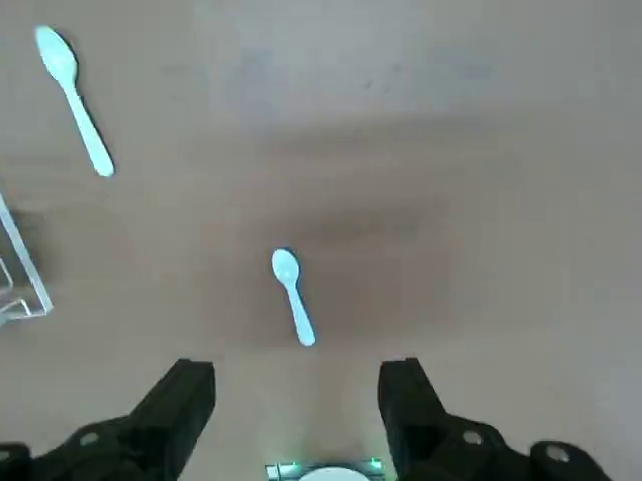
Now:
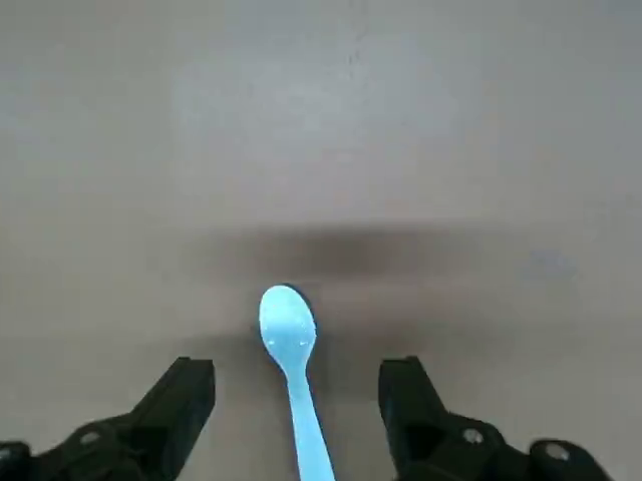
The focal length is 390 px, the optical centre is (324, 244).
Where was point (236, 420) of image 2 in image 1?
[267, 312]
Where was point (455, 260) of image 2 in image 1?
[362, 235]
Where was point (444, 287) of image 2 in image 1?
[358, 247]
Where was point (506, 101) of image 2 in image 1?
[379, 164]
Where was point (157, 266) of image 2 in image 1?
[224, 245]
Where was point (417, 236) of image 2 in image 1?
[343, 226]
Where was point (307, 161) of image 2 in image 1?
[289, 195]
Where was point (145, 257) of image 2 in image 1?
[218, 241]
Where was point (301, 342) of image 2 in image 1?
[294, 275]
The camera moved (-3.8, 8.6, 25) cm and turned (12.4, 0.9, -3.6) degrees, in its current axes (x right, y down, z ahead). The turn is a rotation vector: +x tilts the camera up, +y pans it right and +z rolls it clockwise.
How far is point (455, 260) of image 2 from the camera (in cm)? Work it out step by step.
Match in image 1: (362, 235)
Lens distortion: small
Without the rotation = (362, 235) rotated by (-12.4, -0.9, 3.6) degrees = (354, 323)
Parallax in x = 354 − 455 = -101 px
Pixels from centre = 354 − 324 = 30 px
Depth = (focal length × move right − pixels from centre × move ahead) ÷ parallax = (390 × (-3.8) − 30 × 25) ÷ (-101) = (-1482 − 750) ÷ (-101) = -2232 ÷ (-101) = 22.1 cm
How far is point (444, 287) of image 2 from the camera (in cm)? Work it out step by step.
Match in image 1: (358, 247)
Lens distortion: small
Without the rotation = (358, 247) rotated by (-12.4, -0.9, 3.6) degrees = (350, 335)
Parallax in x = 350 − 444 = -94 px
Pixels from centre = 350 − 324 = 26 px
Depth = (focal length × move right − pixels from centre × move ahead) ÷ parallax = (390 × (-3.8) − 26 × 25) ÷ (-94) = (-1482 − 650) ÷ (-94) = -2132 ÷ (-94) = 22.7 cm
